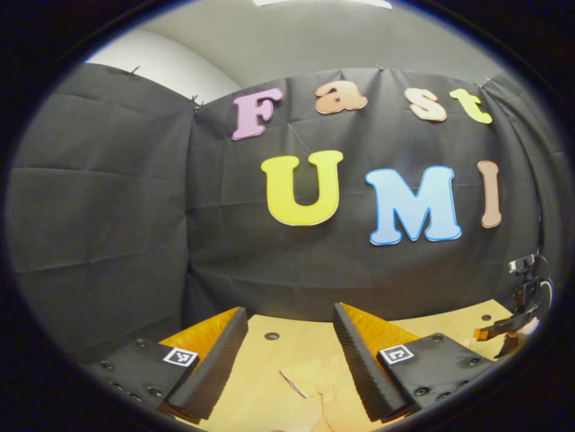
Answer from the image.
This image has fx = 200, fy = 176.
Comparing the point at 309,174 and the table at 289,354, the smaller distance from the camera belongs to the table at 289,354.
Between the point at 438,146 and the table at 289,354, the distance is 116.9 centimetres.
The depth of the point at 321,284 is 74.7 centimetres.
